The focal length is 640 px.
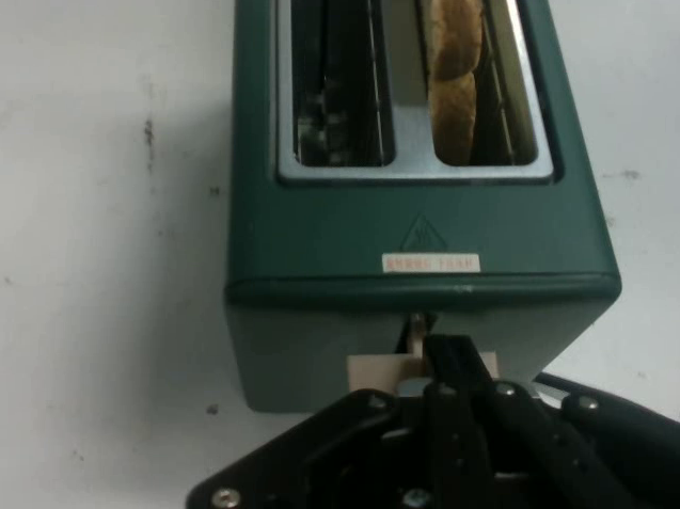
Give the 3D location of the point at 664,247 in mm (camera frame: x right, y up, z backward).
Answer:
(195, 5, -392)

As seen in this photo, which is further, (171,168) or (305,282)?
(171,168)

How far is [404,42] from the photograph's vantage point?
0.24 m

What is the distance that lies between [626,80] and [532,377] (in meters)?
0.27

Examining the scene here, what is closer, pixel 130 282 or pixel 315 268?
pixel 315 268

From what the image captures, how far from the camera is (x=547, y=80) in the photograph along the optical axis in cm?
23.5

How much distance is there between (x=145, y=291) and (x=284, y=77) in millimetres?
178

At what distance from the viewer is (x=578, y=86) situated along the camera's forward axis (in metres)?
0.45

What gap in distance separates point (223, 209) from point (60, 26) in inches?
7.48

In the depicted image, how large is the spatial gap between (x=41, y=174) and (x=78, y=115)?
0.157 feet

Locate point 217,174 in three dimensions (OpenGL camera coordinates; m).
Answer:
(-0.076, 0.050, -0.400)

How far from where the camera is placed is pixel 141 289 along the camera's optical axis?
36.1 cm

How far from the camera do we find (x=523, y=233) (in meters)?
0.21

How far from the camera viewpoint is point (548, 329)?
0.731ft

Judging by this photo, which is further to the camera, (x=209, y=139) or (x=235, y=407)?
(x=209, y=139)

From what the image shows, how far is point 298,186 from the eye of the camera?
0.21m

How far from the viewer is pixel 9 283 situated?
36.0 centimetres

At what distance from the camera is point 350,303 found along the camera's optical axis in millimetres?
198

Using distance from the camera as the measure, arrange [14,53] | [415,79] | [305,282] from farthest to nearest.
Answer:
[14,53]
[415,79]
[305,282]

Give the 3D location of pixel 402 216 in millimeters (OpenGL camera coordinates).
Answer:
(20, 12, -205)

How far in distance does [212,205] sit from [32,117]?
0.436ft

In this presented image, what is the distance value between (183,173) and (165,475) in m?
0.18

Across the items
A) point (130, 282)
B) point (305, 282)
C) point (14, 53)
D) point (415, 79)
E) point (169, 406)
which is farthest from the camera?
point (14, 53)
